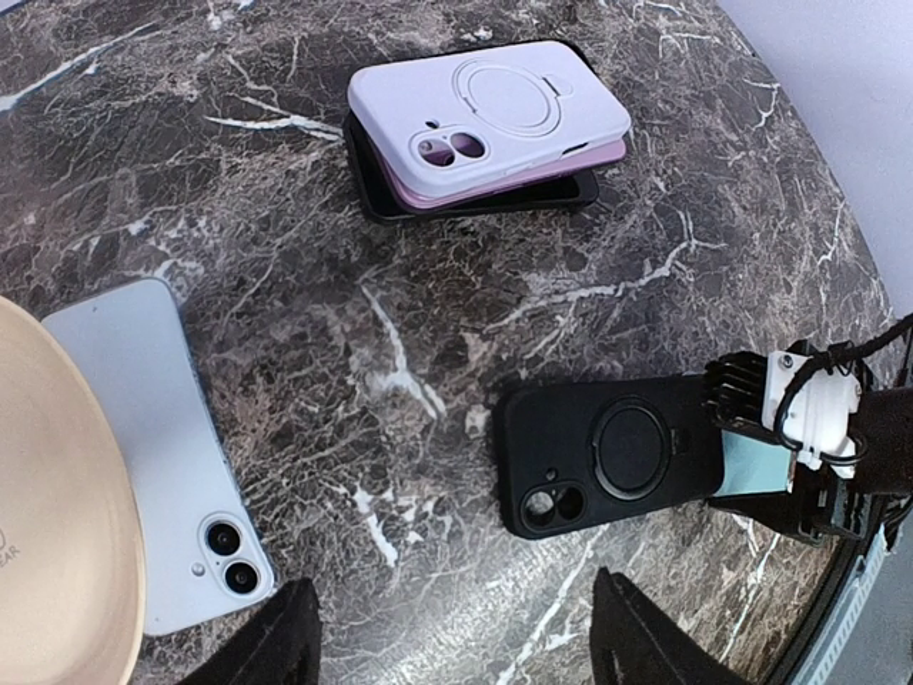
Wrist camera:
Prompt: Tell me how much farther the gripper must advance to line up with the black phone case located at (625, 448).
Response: 6 inches

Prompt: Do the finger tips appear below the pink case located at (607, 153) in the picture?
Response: Yes

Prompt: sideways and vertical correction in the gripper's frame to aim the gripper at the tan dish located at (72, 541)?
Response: 6 inches to the left, then 2 inches down

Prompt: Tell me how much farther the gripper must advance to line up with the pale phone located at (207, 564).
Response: 2 inches

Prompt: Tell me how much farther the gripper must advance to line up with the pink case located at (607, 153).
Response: 8 inches

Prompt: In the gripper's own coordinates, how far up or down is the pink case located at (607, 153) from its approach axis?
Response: 3 inches up

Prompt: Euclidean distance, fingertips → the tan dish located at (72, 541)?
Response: 7 inches

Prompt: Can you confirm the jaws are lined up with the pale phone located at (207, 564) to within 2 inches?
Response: No

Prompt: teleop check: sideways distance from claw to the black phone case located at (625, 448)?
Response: 4 inches to the right

